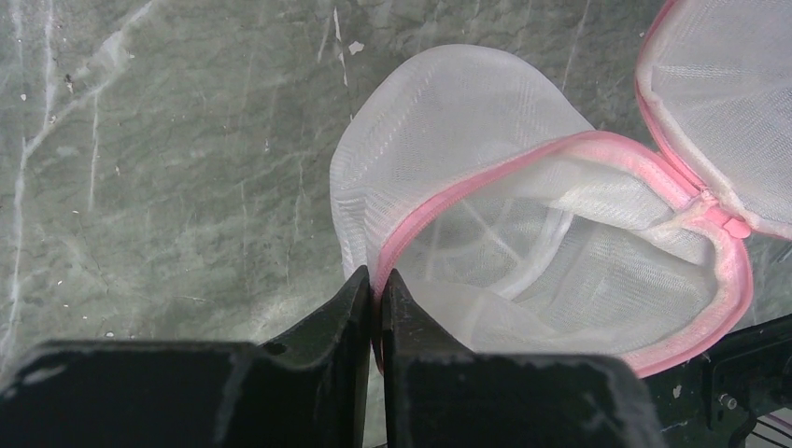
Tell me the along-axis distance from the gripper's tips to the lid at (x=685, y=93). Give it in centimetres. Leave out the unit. 8.6
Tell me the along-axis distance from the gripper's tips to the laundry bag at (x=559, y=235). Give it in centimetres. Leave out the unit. 6.4
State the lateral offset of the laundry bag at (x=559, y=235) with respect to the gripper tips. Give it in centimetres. right 10.2
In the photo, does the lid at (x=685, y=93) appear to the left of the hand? No.
